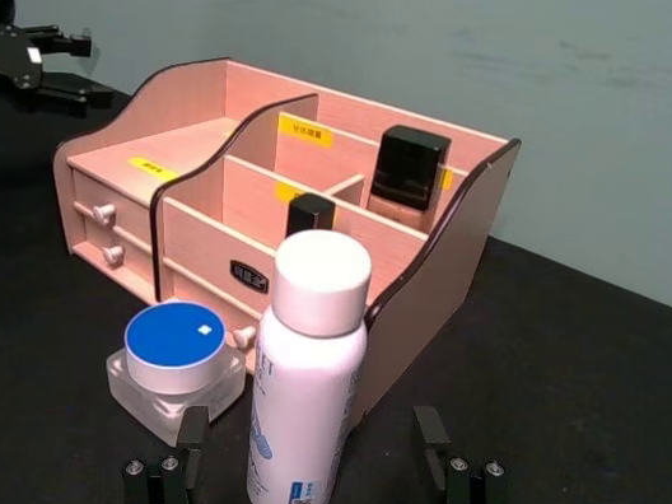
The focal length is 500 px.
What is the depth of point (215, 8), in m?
0.640
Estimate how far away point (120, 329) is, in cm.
34.6
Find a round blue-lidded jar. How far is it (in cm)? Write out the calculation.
Location: (172, 339)
Endpoints: (126, 348), (222, 348)
Size in pixels = 222 - 126 = 96 px
Physical size ~ 4.9 cm
Distance from the camera = focal length * physical size / size in pixels = 500 * 4.9 / 96 = 25.5 cm
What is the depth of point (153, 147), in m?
0.413
